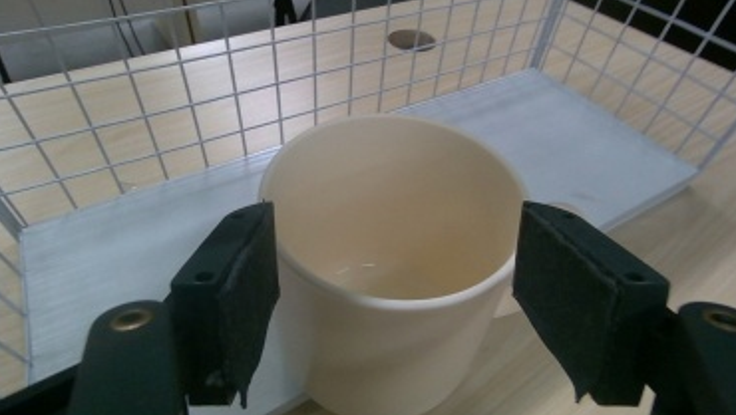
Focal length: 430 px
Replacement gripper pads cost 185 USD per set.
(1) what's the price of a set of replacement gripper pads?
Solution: A set costs 185 USD.
(2) Give me the range from the camera to the cream plastic cup at (390, 257). A rough figure will do. Use a full sentence.
Solution: The cream plastic cup at (390, 257) appears at a camera distance of 21 cm.
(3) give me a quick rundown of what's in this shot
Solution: A cream cup sits between two dark gripper fingers, with a pale flat tray or shelf and wire mesh behind it on a wood-look surface.
(4) The spot at pixel (591, 282) and the cream plastic cup at (390, 257): distance? A rough figure will do. Reply in plain English.
Solution: Straight-line distance, the spot at pixel (591, 282) to the cream plastic cup at (390, 257): 14 cm.
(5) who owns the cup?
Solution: can't tell from the photo
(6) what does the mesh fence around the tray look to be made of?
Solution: metal wire, by the look of it
